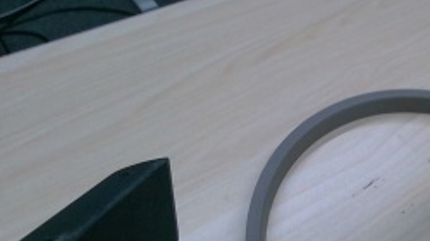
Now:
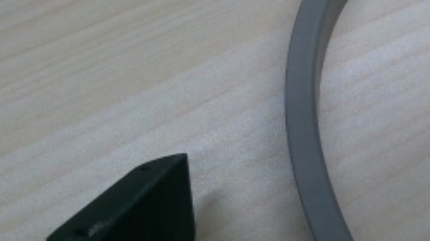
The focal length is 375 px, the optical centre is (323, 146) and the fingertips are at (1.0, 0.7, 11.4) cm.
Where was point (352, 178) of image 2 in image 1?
out of view
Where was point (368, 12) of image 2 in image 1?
[293, 190]
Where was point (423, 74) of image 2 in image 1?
[324, 226]
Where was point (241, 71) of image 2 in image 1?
[219, 233]
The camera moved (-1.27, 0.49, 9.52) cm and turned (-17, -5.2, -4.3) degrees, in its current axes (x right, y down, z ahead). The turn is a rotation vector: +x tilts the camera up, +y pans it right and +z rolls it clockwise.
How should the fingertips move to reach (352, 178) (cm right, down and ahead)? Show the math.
In image 1: out of view, so can't triangulate
Depth ≈ 10.6 cm
Right of the camera = (x - centre x) · depth / focal length = (352 - 323) · 10.6 / 375 = 0.8 cm
Down from the camera = (y - centre y) · depth / focal length = (178 - 146) · 10.6 / 375 = 0.9 cm
Offset = (right, down, depth) - fingertips = (0.8, 0.9, 10.6) - (1.0, 0.7, 11.4) = (-0.2, 0.2, -0.8) cm
Between the fingers? yes
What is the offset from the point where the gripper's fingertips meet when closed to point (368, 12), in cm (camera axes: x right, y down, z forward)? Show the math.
In image 1: (293, 190)
Lens distortion: small
Without the rotation = (293, 190) rotated by (17, 5.2, 4.3) degrees = (328, 77)
Parallax in y = 77 - 12 = 65 px
Pixels from centre = 77 - 146 = -69 px
Depth = (focal length · move down - pixels from centre · move ahead) / parallax = (375 · 0.49 - (-69) · 9.52) / 65 = (183.75 - (-656.88)) / 65 = 840.63 / 65 = 12.9 cm
Right of the camera = (x - centre x) · depth / focal length = (368 - 323) · 12.9 / 375 = 1.5 cm
Down from the camera = (y - centre y) · depth / focal length = (12 - 146) · 12.9 / 375 = -4.6 cm
Offset = (right, down, depth) - fingertips = (1.5, -4.6, 12.9) - (1.0, 0.7, 11.4) = (0.5, -5.3, 1.5) cm
Between the fingers? no
